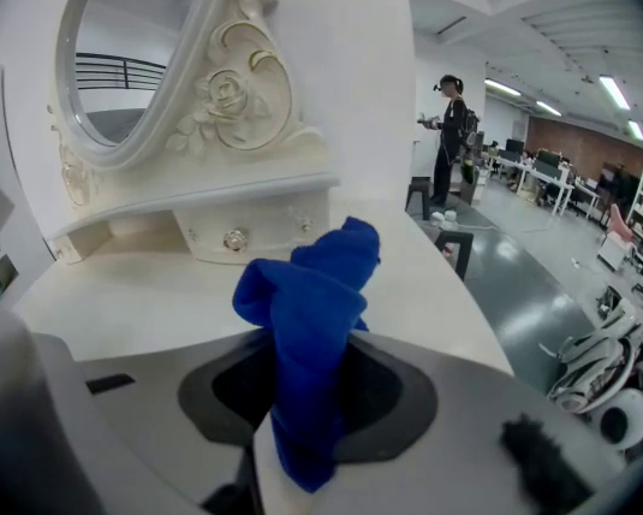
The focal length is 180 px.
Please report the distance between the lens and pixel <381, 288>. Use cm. 15.7 centimeters.
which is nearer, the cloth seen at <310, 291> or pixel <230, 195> The cloth seen at <310, 291>.
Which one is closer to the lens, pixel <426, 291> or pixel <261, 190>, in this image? Pixel <261, 190>.
